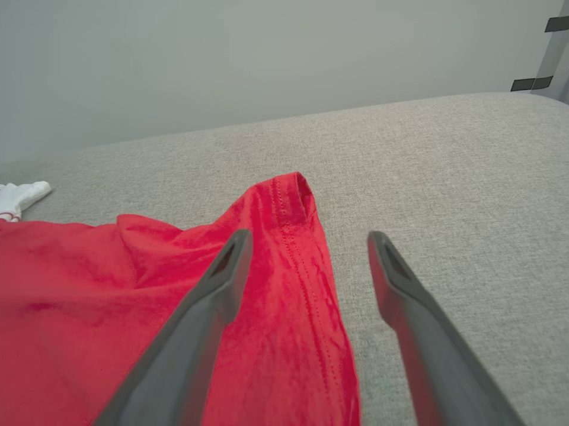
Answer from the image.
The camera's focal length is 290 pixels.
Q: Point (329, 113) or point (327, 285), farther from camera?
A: Looks like point (329, 113).
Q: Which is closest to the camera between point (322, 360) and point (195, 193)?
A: Looks like point (322, 360).
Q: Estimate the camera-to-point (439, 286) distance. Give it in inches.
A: It's roughly 6.2 inches from the lens.
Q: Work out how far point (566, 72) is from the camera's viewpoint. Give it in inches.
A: 47.9 inches or so.
